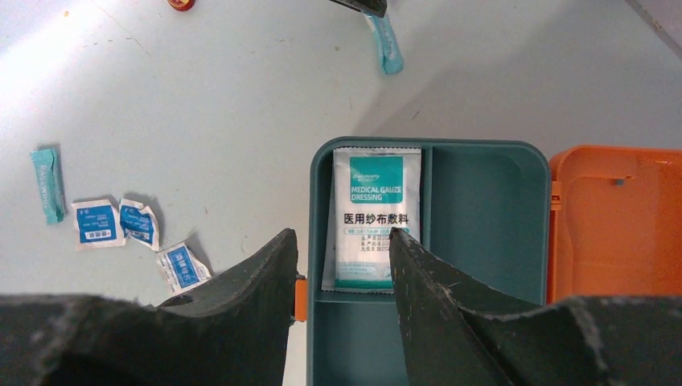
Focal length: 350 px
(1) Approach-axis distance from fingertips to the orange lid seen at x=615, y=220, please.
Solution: 8.2 centimeters
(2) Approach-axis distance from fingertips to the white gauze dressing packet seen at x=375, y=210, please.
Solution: 5.9 centimeters
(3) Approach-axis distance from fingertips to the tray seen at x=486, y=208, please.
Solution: 6.7 centimeters
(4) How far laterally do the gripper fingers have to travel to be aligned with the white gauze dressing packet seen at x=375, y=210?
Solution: 2.2 centimeters to the right
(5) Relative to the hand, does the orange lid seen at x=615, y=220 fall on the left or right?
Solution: right
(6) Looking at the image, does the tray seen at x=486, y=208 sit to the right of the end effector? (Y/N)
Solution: Y
